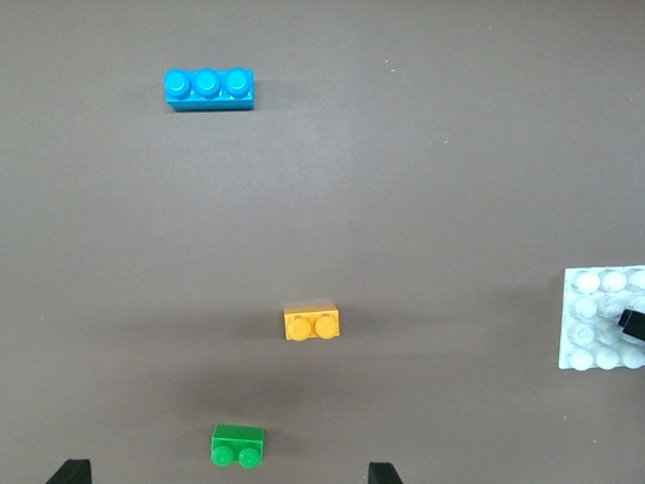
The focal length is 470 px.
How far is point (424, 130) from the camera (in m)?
0.543
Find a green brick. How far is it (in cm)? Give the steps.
Location: (235, 442)
Endpoints: (212, 444), (263, 449)
Apparent size = √((263 - 212)² + (449 - 444)²) = 51 px
Real size ≈ 6.2 cm
Distance from the camera = focal length × real size / apparent size = 470 × 6.2 / 51 = 57.1 cm
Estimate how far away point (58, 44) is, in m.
0.531
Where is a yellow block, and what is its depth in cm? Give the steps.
Location: (304, 323)
Endpoints: (284, 325), (338, 321)
Apparent size = √((338 - 284)² + (325 - 321)²) = 54 px
Real size ≈ 6.0 cm
Distance from the camera = focal length × real size / apparent size = 470 × 6.0 / 54 = 52.2 cm
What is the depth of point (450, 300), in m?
0.576
